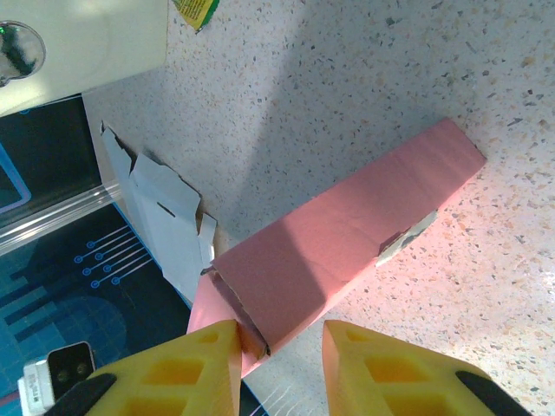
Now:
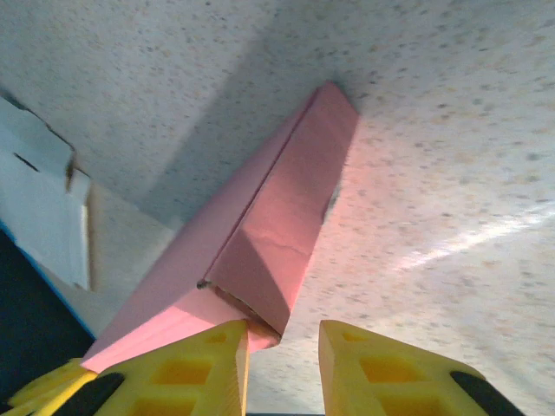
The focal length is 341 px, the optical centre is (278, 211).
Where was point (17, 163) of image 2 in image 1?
[159, 210]
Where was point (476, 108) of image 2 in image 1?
out of view
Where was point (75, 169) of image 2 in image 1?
[204, 213]
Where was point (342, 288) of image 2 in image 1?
[499, 349]
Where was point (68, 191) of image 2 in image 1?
[199, 233]
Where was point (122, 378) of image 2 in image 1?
on the gripper
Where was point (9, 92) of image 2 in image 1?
[152, 151]
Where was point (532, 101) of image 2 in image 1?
out of view
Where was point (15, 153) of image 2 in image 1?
[157, 202]
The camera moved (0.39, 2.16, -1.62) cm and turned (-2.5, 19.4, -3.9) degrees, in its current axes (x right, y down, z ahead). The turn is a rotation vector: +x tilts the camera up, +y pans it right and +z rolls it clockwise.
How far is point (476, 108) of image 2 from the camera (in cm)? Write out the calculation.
In image 1: out of view, so can't triangulate
Depth by eye ≈ 14.9 cm
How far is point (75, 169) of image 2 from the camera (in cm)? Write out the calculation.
In image 1: (204, 213)
Lens distortion: small
Without the rotation = (204, 213) rotated by (2.5, -19.4, 3.9) degrees = (68, 187)
Disparity in y = 187 − 169 = 18 px
Pixels from centre = 187 − 211 = -24 px
Depth = (focal length × move down − pixels from centre × move ahead) / disparity = (341 × 2.16 − (-24) × (-1.62)) / 18 = (736.56 − 38.88) / 18 = 697.68 / 18 = 38.8 cm
